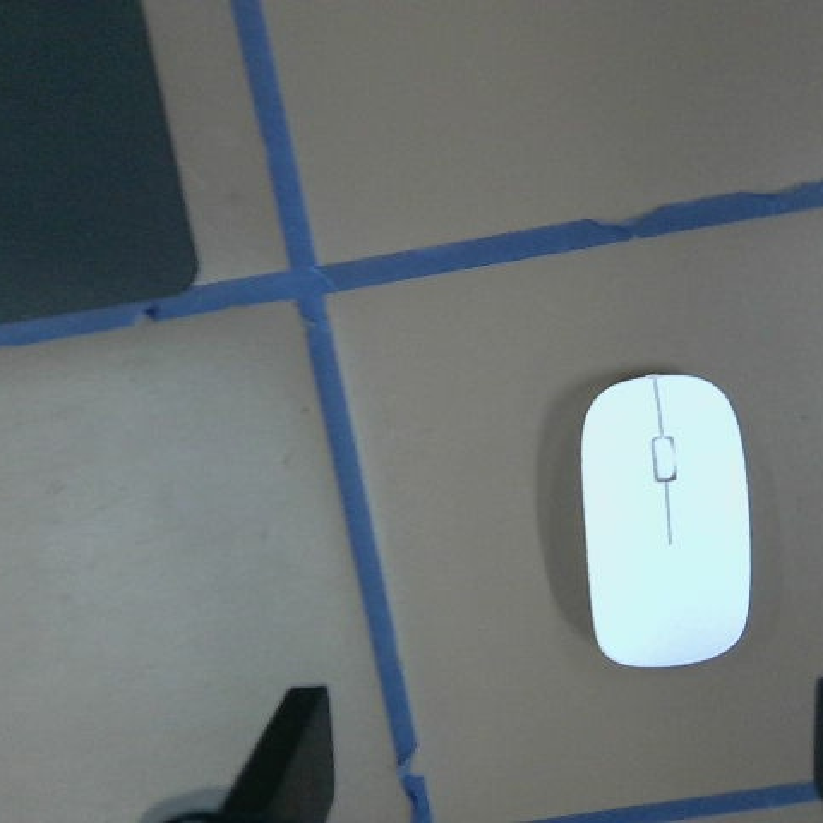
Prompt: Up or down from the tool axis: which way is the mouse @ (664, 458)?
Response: Up.

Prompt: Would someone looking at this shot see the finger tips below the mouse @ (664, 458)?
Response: Yes.

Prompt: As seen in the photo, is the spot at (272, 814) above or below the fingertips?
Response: Below.

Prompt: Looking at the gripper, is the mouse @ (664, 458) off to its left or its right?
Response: Right.

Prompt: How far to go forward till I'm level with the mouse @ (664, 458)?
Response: 13.0cm.

